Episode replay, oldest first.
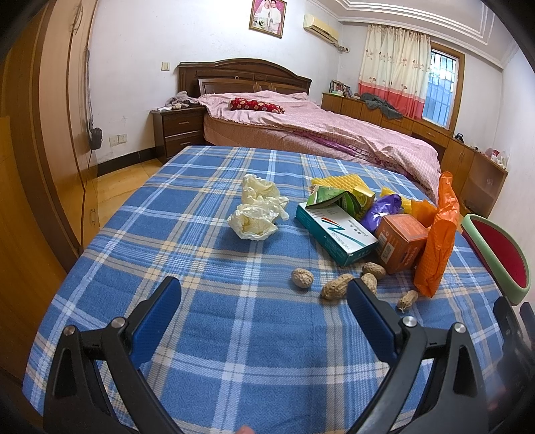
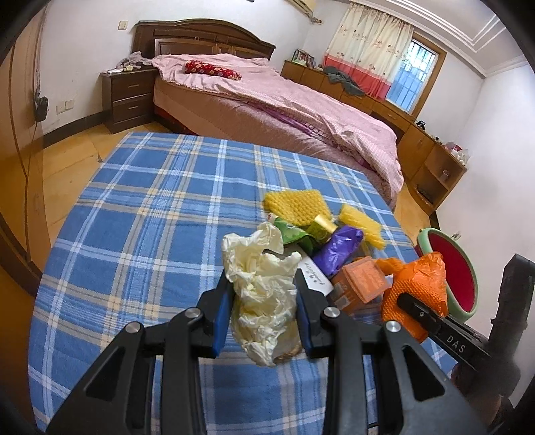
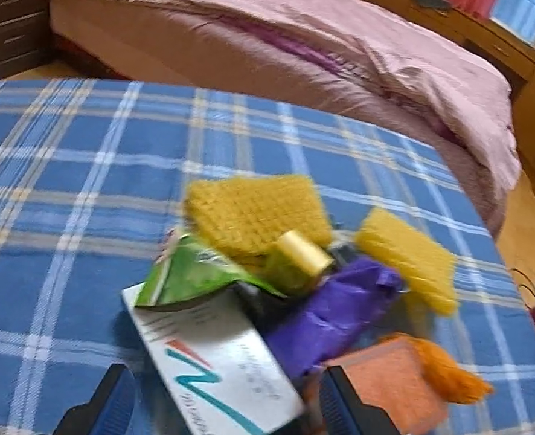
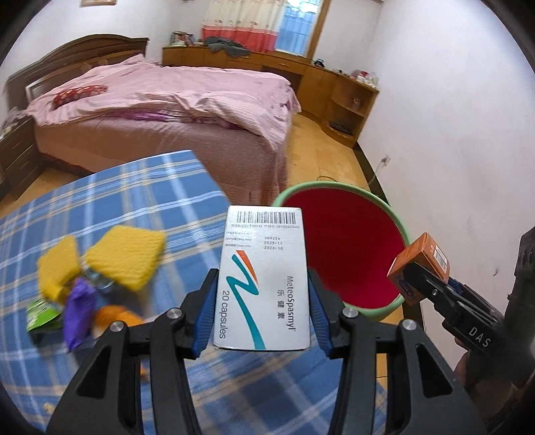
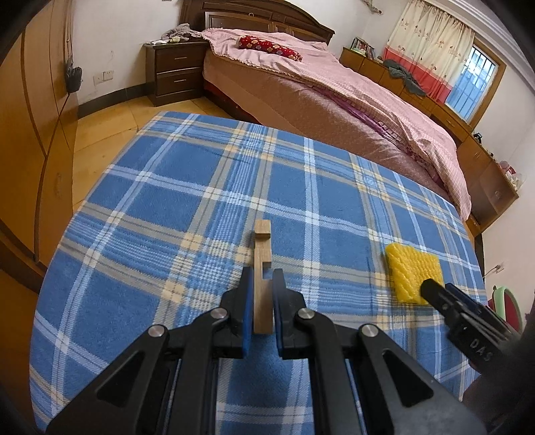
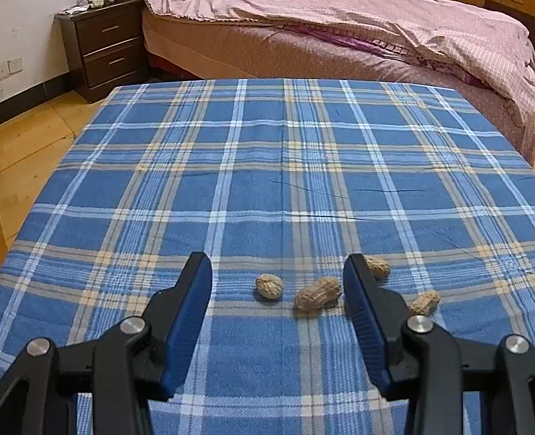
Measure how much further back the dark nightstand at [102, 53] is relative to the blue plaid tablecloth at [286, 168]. With the blue plaid tablecloth at [286, 168] set to zero depth, the dark nightstand at [102, 53] sits at 117.1 centimeters.
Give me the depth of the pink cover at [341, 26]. The estimated depth of the pink cover at [341, 26] from the camera is 94.9 centimeters.
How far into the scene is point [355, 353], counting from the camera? The camera is separated from point [355, 353] by 18.9 centimeters.
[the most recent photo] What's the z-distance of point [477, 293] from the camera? The distance between the lens and point [477, 293] is 21.0 centimeters.
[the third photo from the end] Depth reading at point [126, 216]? Along the camera's viewing axis, point [126, 216] is 23.5 centimeters out.
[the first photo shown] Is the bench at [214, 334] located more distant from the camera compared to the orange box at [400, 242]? No.
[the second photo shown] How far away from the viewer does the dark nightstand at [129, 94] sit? The distance from the camera to the dark nightstand at [129, 94] is 110.6 centimeters.
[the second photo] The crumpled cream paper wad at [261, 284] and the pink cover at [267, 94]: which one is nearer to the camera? Comparing the crumpled cream paper wad at [261, 284] and the pink cover at [267, 94], the smaller distance from the camera belongs to the crumpled cream paper wad.
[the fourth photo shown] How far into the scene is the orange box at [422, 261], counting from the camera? The orange box at [422, 261] has a depth from the camera of 13.5 centimeters.
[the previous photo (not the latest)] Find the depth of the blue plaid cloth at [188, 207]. The range from the camera to the blue plaid cloth at [188, 207] is 14.8 centimeters.
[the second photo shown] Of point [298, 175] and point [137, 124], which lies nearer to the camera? Depth-wise, of point [298, 175] and point [137, 124], the nearer is point [298, 175].
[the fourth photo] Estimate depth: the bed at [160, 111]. The distance from the camera to the bed at [160, 111] is 69.4 centimeters.
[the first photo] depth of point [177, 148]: The camera depth at point [177, 148] is 161.8 centimeters.
